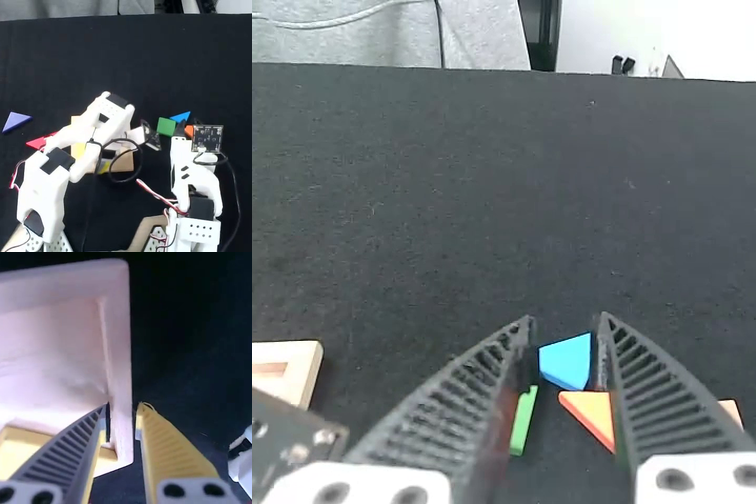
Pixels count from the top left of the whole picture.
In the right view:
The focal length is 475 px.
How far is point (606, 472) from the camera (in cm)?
18.8
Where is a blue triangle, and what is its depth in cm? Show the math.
Position in the image: (563, 363)
Endpoints: (565, 339), (565, 390)
Size in the image = 390 − 339 = 51 px
Real size ≈ 2.2 cm
Depth = focal length × real size / size in the image = 475 × 2.2 / 51 = 20.5 cm
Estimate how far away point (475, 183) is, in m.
0.31
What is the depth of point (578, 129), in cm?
36.3
